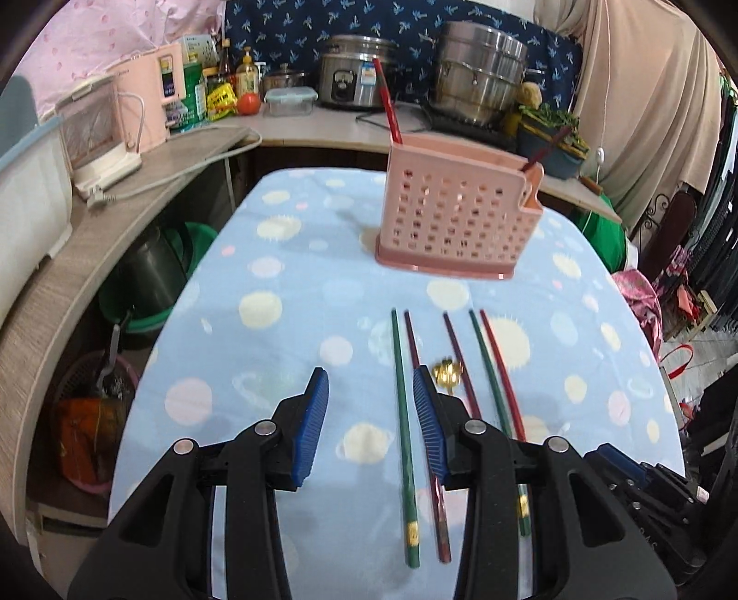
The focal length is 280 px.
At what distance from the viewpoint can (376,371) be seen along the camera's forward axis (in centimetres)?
24.2

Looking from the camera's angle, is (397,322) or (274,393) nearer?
(274,393)

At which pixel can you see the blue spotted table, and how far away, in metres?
(277, 296), 0.285 metres

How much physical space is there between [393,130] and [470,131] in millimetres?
573

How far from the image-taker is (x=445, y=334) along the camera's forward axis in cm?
27.5

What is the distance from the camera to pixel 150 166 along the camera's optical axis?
357mm

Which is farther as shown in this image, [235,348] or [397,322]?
[397,322]

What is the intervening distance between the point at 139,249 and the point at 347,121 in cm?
58.4

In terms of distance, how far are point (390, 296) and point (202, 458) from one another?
0.252 m

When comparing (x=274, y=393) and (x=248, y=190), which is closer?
(x=274, y=393)

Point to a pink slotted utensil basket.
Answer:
[457,217]

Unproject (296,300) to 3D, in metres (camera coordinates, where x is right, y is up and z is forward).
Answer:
(-0.075, -0.001, 0.283)

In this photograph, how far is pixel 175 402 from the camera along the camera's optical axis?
0.193 m

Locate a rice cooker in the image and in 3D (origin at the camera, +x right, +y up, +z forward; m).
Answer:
(355,79), at (-0.040, 0.629, 0.632)

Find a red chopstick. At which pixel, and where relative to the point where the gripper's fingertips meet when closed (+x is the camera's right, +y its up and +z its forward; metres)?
(386, 99), offset (0.017, 0.237, 0.106)

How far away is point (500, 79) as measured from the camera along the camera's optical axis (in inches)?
20.95

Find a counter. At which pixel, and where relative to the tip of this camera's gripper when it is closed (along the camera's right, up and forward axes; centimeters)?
(295,125), offset (-18.4, 46.8, 46.5)

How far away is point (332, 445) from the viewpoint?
0.637 feet

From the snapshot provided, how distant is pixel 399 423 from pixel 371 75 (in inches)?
33.81

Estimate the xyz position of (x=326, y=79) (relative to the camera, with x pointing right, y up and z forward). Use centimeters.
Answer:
(-12.9, 65.2, 64.9)

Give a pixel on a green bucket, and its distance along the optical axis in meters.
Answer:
(202, 240), 0.595 meters

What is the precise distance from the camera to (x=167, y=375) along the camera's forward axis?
0.208 metres

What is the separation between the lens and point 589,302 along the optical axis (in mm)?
331
